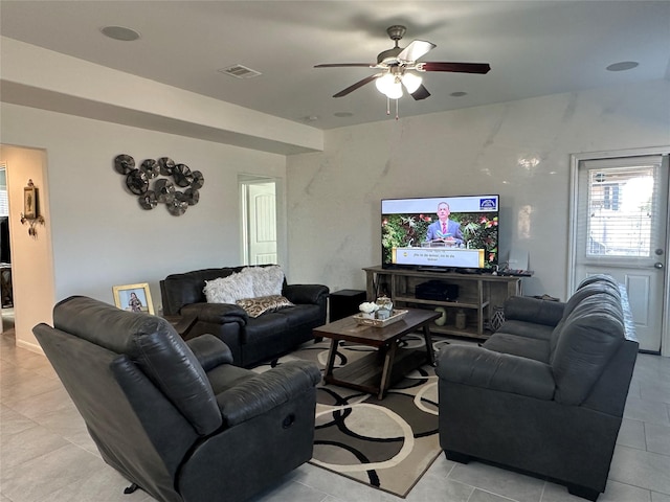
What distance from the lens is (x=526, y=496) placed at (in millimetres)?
2133

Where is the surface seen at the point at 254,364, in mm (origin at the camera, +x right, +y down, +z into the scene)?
(-762, 1080, 4098)

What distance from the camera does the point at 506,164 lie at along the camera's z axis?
4984 mm

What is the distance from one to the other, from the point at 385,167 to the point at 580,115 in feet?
7.57

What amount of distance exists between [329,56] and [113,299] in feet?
10.5

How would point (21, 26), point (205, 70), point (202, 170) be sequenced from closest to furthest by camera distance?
point (21, 26) < point (205, 70) < point (202, 170)

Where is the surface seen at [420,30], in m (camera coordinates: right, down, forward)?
(0.60, -1.56, 3.05)

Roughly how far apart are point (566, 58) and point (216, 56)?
9.43ft

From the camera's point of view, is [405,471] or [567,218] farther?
[567,218]

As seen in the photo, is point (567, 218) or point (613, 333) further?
point (567, 218)

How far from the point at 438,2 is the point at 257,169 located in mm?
3990

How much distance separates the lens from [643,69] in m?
3.87

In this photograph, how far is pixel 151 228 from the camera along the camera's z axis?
16.0 ft

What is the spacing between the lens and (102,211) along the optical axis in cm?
443

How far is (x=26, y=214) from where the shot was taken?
438cm

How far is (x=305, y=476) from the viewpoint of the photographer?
2.34 m

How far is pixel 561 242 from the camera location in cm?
472

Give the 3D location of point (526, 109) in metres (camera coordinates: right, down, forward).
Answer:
(2.14, -1.59, 4.82)

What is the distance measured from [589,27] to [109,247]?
4648 millimetres

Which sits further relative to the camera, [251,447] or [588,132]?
[588,132]

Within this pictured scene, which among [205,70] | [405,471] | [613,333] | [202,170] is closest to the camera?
[613,333]

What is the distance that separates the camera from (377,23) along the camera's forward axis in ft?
9.58

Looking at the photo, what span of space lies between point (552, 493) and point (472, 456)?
0.40 m
